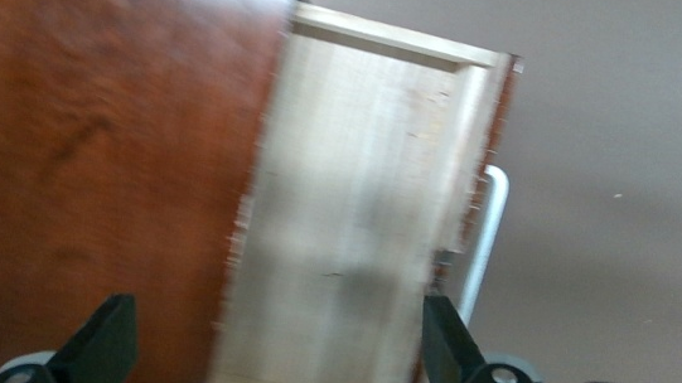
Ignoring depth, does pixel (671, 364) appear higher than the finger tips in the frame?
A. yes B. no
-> B.
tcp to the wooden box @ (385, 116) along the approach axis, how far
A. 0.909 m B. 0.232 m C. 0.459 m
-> B.
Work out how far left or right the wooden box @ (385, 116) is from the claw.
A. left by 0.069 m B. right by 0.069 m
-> B.
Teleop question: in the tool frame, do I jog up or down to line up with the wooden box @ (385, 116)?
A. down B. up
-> B.
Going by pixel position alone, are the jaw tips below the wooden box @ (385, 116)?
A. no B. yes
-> B.
